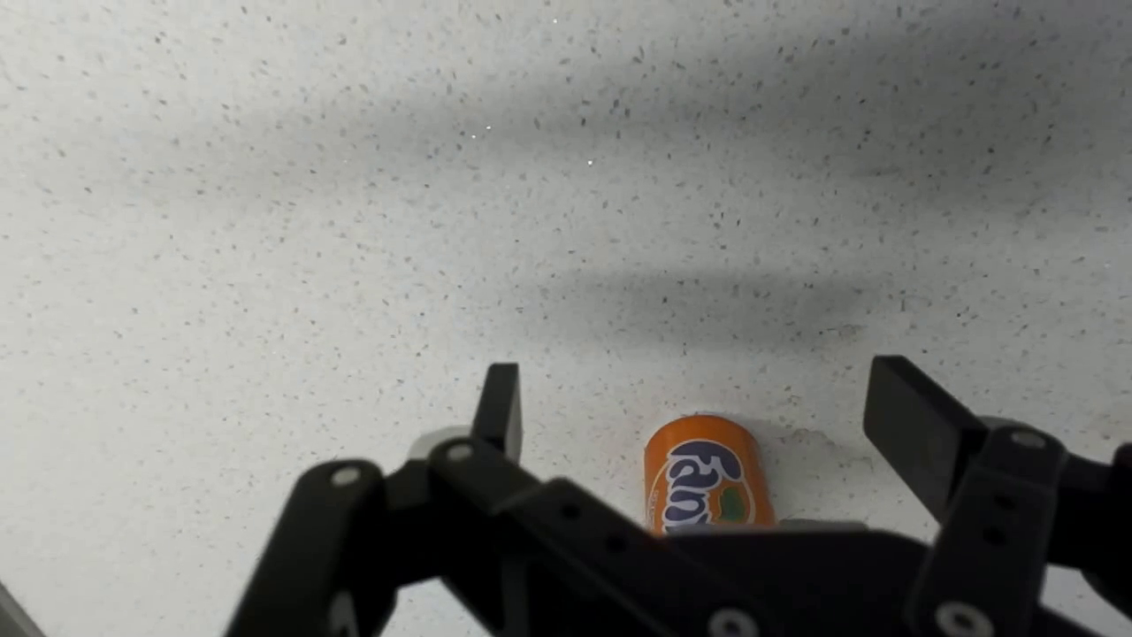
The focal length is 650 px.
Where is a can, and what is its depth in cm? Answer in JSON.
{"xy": [703, 474], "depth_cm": 27.8}
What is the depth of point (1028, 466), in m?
0.104
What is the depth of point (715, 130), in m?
0.243
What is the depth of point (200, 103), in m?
0.256
